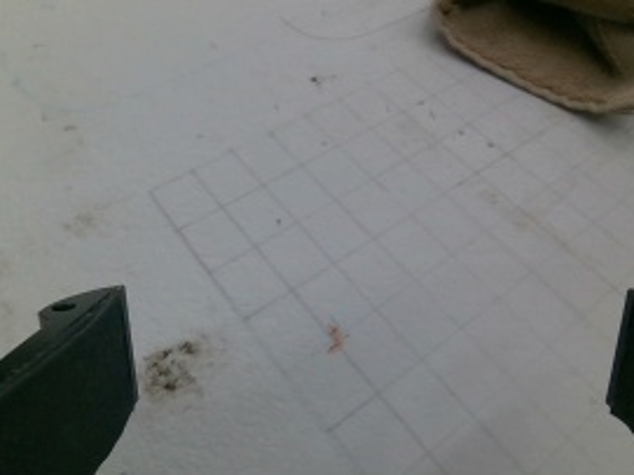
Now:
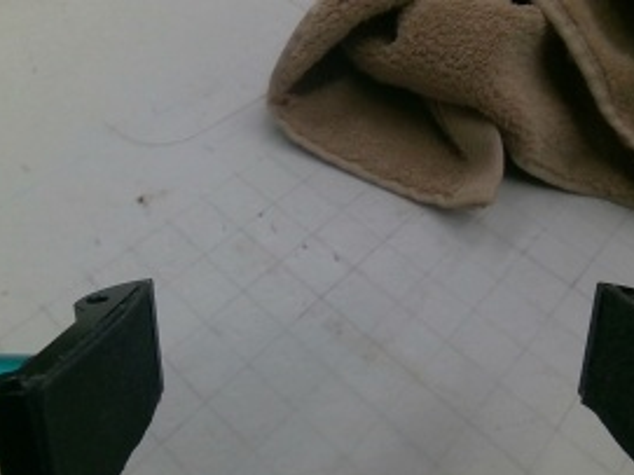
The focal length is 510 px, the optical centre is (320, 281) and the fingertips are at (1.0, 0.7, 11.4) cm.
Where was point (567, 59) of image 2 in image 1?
out of view
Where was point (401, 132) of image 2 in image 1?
[554, 48]
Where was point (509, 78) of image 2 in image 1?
out of view
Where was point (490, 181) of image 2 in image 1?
out of view
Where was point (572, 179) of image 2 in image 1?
out of view
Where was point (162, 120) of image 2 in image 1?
[332, 21]
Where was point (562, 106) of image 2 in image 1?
out of view
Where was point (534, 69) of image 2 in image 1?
out of view
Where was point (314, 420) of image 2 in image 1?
[471, 265]
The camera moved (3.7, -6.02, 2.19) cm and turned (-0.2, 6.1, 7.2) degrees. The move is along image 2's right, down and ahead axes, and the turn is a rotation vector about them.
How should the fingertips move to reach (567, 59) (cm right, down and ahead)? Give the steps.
In image 1: out of view, so can't triangulate
Estimated depth ≈ 22.5 cm
Right of the camera = (x - centre x) · depth / focal length = (567 - 320) · 22.5 / 510 = 10.9 cm
Down from the camera = (y - centre y) · depth / focal length = (59 - 281) · 22.5 / 510 = -9.8 cm
From the fingertips = (right, down, depth) - fingertips = (10.9, -9.8, 22.5) - (1.0, 0.7, 11.4) = (9.9, -10.5, 11.1) cm
Would closing now pinch that exact spot? no
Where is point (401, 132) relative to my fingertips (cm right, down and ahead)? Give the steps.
In image 1: (554, 48)
Lens distortion: small
Corrected for the turn = (554, 48) rotated by (0.2, -6.1, -7.2) degrees = (462, 32)
Shift in y = 32 - 132 = -100 px
Pixels from centre = 32 - 281 = -249 px
Depth = (focal length · move down - pixels from centre · move ahead) / shift = (510 · (-6.02) - (-249) · 2.19) / (-100) = (-3070.2 - (-545.31)) / (-100) = -2524.89 / (-100) = 25.2 cm
Right of the camera = (x - centre x) · depth / focal length = (401 - 320) · 25.2 / 510 = 4.0 cm
Down from the camera = (y - centre y) · depth / focal length = (132 - 281) · 25.2 / 510 = -7.4 cm
From the fingertips = (right, down, depth) - fingertips = (4.0, -7.4, 25.2) - (1.0, 0.7, 11.4) = (3.0, -8.1, 13.8) cm
Would closing now pinch that exact spot? no
